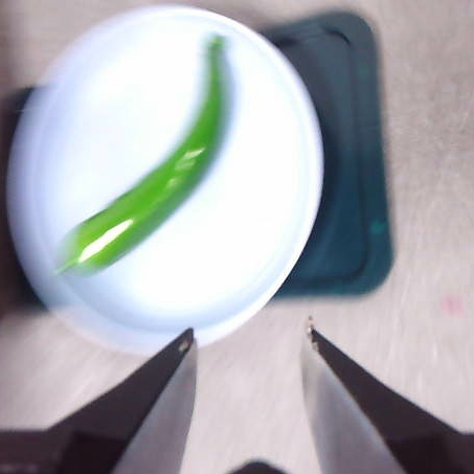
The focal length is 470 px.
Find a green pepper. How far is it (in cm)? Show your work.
Location: (152, 188)
Opposite edges: (86, 273), (226, 82)
Span in the image = sqrt((226 - 86)^2 + (273 - 82)^2) = 237 px
True span ≈ 13.8 cm
Depth = focal length * true span / span in the image = 470 * 13.8 / 237 = 27.4 cm
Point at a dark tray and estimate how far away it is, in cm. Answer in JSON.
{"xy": [352, 199], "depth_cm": 25.5}
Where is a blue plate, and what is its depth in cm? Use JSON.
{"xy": [252, 209], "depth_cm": 27.1}
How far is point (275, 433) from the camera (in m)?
0.272
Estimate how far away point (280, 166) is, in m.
0.261
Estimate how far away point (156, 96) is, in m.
0.287
